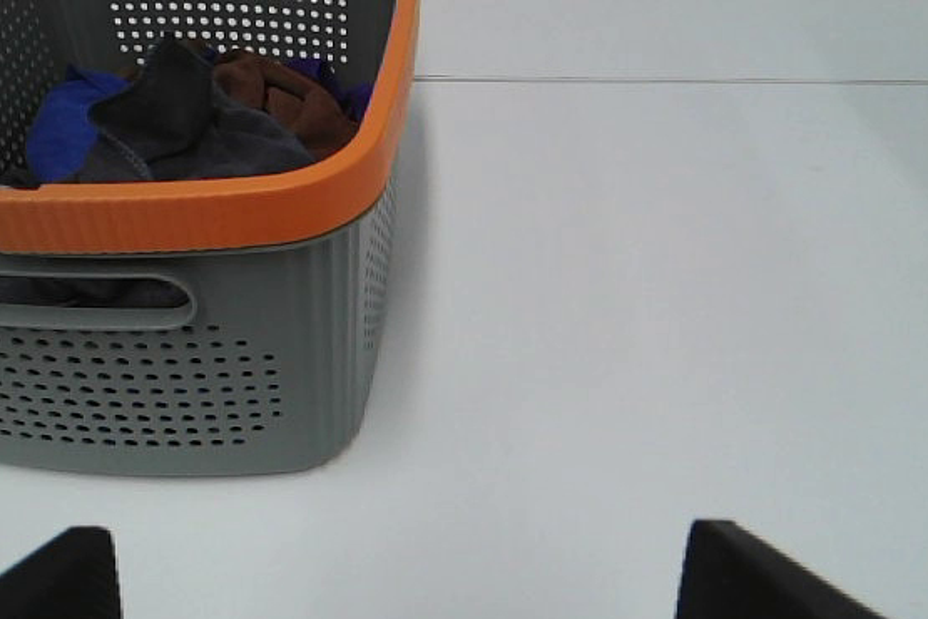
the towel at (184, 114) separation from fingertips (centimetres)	40.2
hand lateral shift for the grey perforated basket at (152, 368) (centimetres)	left: 10.2
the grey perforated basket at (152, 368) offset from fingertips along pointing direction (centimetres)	23.2
